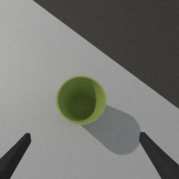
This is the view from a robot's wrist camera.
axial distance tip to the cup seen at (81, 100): 18.9 centimeters
